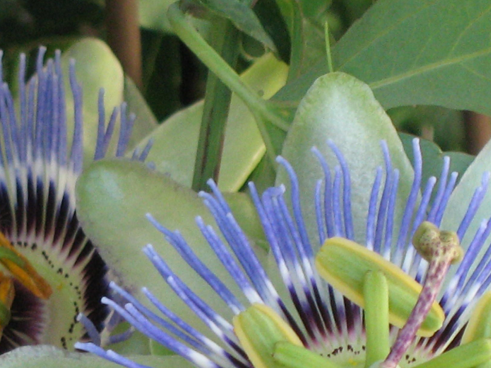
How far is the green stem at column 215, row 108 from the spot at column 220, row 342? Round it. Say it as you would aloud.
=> three centimetres
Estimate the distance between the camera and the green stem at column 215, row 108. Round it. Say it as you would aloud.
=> twenty-two centimetres
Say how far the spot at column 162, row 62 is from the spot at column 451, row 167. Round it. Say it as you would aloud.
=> eight centimetres
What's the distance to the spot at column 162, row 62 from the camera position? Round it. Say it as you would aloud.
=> twenty-eight centimetres
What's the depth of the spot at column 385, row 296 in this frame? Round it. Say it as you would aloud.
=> nineteen centimetres
